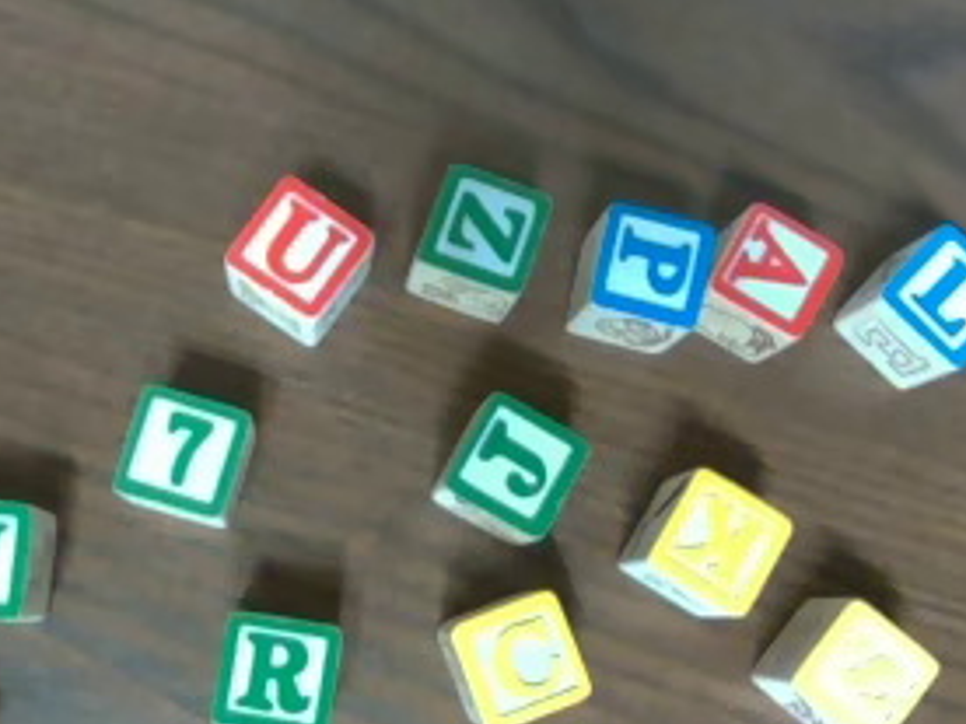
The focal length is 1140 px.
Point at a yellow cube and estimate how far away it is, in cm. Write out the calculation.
Position in the image: (512, 648)
Endpoints: (455, 685), (573, 640)
Span in the image = √((573 - 455)² + (685 - 640)²) = 126 px
True span ≈ 3.3 cm
Depth = focal length · true span / span in the image = 1140 · 3.3 / 126 = 29.9 cm
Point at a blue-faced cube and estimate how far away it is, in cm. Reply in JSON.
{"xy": [939, 299], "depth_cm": 30.7}
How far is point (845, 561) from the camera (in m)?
0.33
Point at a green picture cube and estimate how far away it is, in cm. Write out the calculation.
Position in the image: (183, 459)
Endpoints: (126, 438), (243, 473)
Span in the image = √((243 - 126)² + (473 - 438)²) = 122 px
True span ≈ 3.2 cm
Depth = focal length · true span / span in the image = 1140 · 3.2 / 122 = 29.9 cm
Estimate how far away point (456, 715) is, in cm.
32.2
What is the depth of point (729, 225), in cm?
33.6
